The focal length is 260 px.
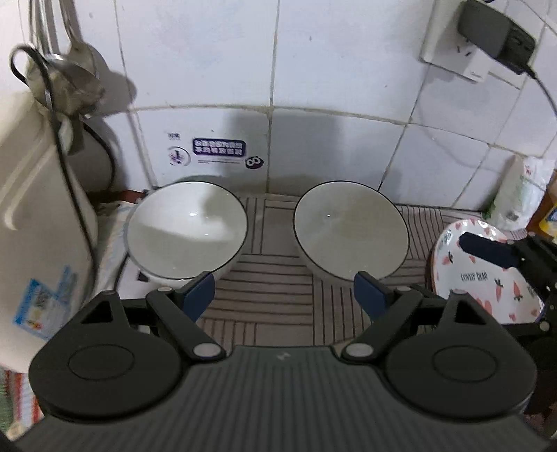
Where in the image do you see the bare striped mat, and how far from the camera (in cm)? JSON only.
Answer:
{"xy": [275, 278], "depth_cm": 26.1}

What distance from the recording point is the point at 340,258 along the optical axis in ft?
0.89

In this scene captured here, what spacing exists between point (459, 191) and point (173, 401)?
0.41 meters

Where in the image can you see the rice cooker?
[38,223]

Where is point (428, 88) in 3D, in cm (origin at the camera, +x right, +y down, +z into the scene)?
(14.7, -13.0, 20.7)

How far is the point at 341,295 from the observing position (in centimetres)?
25.4

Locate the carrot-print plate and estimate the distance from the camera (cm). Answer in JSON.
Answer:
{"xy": [487, 275], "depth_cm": 24.8}

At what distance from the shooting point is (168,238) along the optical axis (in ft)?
0.86

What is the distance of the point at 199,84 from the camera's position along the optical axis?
21.0 centimetres

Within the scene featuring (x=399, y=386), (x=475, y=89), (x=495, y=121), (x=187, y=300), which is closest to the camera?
(x=399, y=386)

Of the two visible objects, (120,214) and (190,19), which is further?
(120,214)

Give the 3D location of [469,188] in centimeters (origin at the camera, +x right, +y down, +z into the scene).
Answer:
(28.5, -4.4, 31.9)

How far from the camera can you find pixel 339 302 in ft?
0.82

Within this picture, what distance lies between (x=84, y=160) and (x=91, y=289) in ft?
0.52

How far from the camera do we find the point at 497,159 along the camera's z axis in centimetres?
26.9

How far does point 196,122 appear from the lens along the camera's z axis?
24.4 cm

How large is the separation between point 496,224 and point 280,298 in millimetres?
365

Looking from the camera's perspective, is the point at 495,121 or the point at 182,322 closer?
the point at 182,322

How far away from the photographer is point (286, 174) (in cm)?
30.4

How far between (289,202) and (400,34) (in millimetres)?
229
